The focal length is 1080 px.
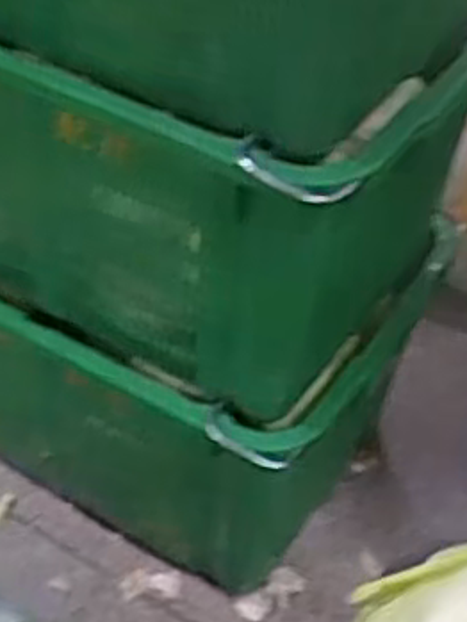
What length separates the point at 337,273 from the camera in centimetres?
121.6

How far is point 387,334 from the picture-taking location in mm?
1350

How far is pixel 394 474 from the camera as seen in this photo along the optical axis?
1605 millimetres

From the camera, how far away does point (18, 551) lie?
4.663 ft

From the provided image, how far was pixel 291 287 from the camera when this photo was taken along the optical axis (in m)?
1.22

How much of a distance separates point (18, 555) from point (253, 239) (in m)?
0.58

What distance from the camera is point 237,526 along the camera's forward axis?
1495mm

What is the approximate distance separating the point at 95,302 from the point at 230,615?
478 mm

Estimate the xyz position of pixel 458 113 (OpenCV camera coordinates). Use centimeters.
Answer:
(21.8, -19.2, 104.4)

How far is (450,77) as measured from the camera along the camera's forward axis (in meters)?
1.00

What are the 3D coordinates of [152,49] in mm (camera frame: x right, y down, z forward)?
(-72, -233, 942)

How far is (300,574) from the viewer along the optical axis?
1.46 metres

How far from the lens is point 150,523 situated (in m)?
1.44

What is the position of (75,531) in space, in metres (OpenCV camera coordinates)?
(-0.213, 0.296, 1.466)
